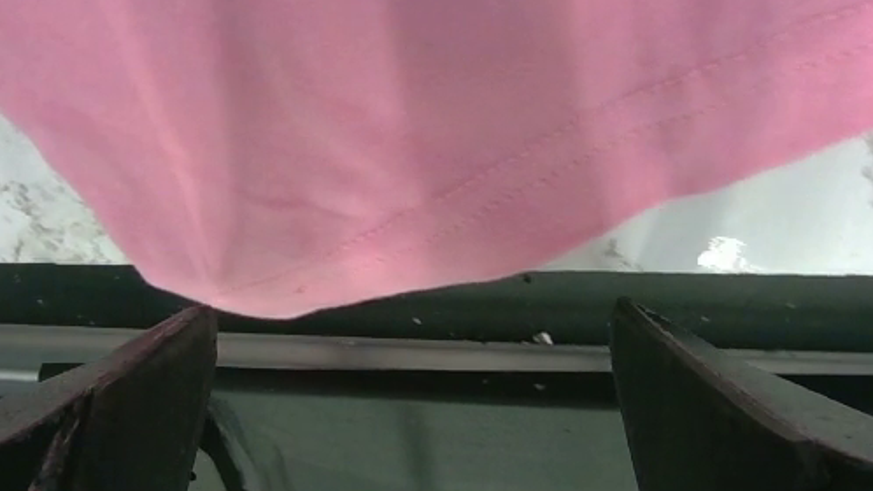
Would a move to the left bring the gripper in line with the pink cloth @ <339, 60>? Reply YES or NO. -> YES
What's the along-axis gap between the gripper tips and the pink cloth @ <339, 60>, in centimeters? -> 2 cm
